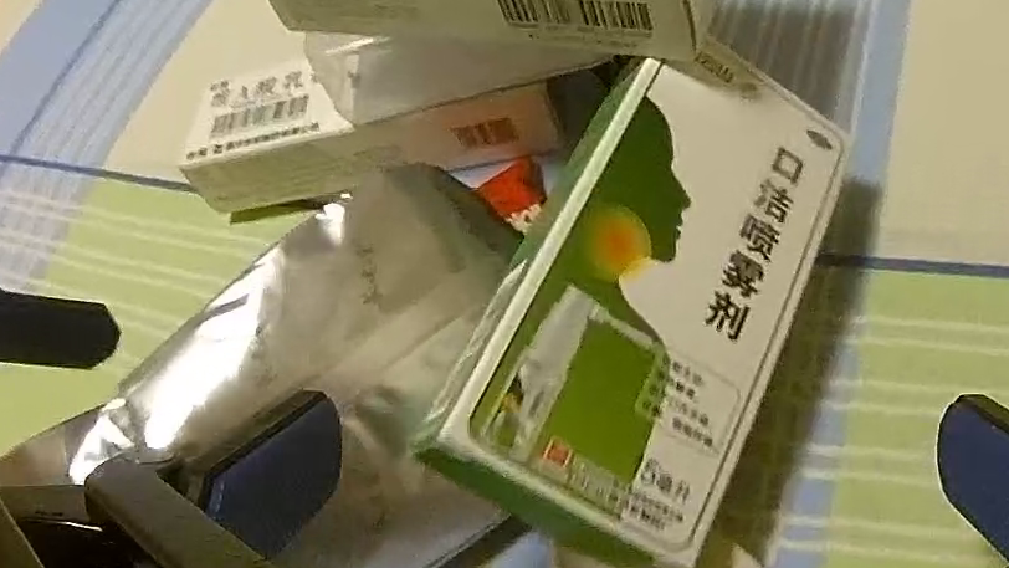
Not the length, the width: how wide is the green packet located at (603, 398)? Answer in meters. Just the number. 0.058
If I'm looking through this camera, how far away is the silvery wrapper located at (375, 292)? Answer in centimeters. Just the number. 19.4
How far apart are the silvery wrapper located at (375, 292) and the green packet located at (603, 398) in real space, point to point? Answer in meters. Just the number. 0.057
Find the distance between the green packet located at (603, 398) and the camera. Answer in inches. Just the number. 6.8
